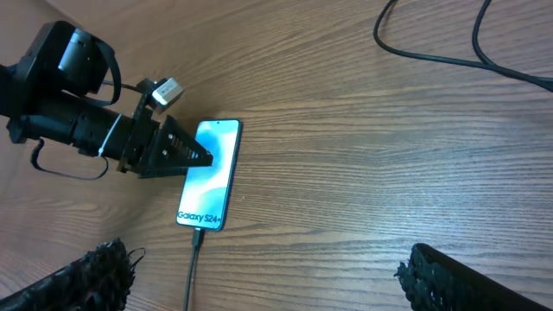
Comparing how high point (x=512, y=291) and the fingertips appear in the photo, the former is lower.
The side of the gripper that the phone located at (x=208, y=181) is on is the left.
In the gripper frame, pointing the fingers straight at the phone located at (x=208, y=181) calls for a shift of 9 centimeters left and 13 centimeters down.
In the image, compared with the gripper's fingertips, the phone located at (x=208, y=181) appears higher.
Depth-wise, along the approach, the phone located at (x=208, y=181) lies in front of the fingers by 27 centimeters.
